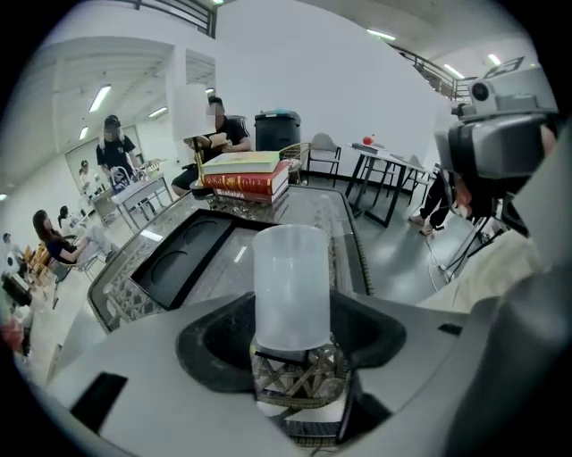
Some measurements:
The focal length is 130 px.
### Who is nearer to the camera, the translucent cup at pixel (x=291, y=281) or the black tray at pixel (x=193, y=246)?
a: the translucent cup b: the black tray
a: the translucent cup

### Depth order question: does point (x=333, y=324) come after point (x=229, y=289) going away from the camera?
a: No b: Yes
a: No

### Depth reading at point (x=340, y=153)?
a: 191.3cm b: 89.2cm
a: 191.3cm

### How far off is point (x=229, y=289) from the black tray at pixel (x=193, y=246)?
a: 11.8cm b: 7.7cm
a: 11.8cm

### For my depth test, please say which of point (x=339, y=142) and point (x=399, y=179) is the farther object.
a: point (x=339, y=142) b: point (x=399, y=179)
a: point (x=339, y=142)

### What distance separates the translucent cup at pixel (x=291, y=281) from point (x=340, y=153)?
a: 790.1cm b: 235.5cm c: 431.3cm
b: 235.5cm

### i need the depth for point (x=271, y=267)
a: 4.7cm b: 8.5cm
b: 8.5cm

### How far from the camera would you say point (x=180, y=257) is?
a: 12.5cm b: 35.6cm c: 59.9cm d: 21.1cm
d: 21.1cm

